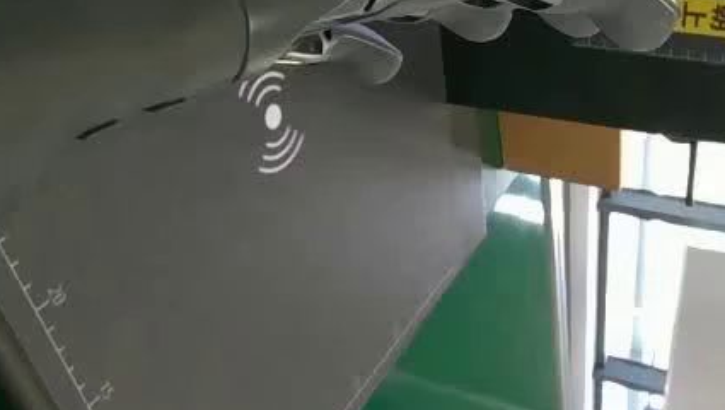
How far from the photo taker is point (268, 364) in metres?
0.322

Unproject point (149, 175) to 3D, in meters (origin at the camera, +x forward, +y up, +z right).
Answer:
(0.258, 0.010, -0.069)

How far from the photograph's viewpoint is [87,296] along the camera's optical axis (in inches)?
9.55

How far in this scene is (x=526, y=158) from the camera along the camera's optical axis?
1.724ft

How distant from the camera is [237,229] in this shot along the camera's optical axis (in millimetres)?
297

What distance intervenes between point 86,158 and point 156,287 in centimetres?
5.2

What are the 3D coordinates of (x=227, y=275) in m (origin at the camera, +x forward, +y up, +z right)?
(0.294, -0.027, -0.050)

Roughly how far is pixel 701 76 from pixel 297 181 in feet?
0.623

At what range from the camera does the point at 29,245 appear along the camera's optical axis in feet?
0.736

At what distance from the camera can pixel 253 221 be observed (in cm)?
30.4

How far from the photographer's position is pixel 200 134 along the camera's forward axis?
276 mm

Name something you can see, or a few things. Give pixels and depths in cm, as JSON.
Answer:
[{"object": "plate", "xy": [253, 265], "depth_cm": 30.7}]

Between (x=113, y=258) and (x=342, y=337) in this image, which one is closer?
(x=113, y=258)

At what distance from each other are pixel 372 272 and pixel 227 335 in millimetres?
107

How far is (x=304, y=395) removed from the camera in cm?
34.7

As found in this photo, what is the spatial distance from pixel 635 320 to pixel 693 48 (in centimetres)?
187.3
